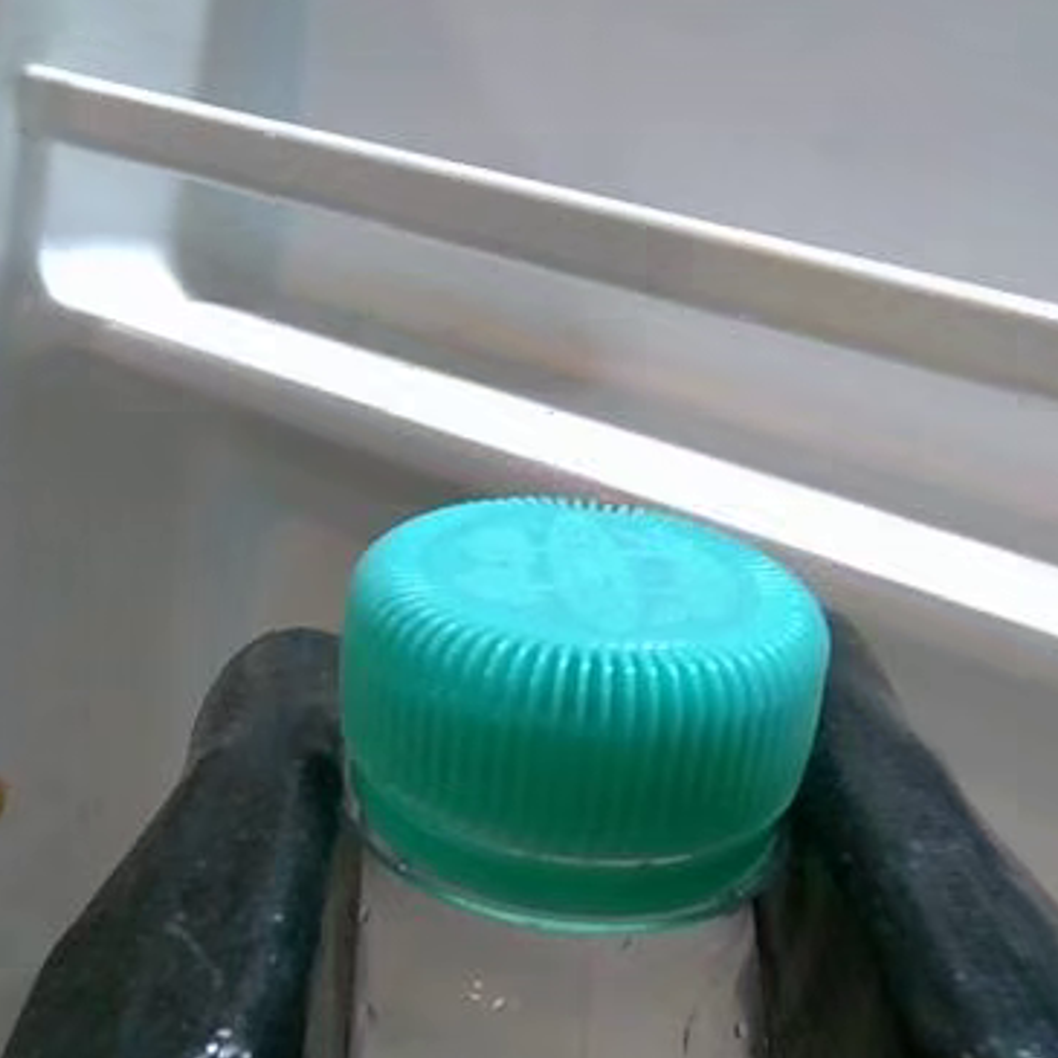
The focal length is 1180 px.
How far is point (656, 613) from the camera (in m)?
0.07
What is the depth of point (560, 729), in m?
0.06
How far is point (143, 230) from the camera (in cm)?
27.0
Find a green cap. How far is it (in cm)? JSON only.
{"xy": [581, 685], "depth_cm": 6.2}
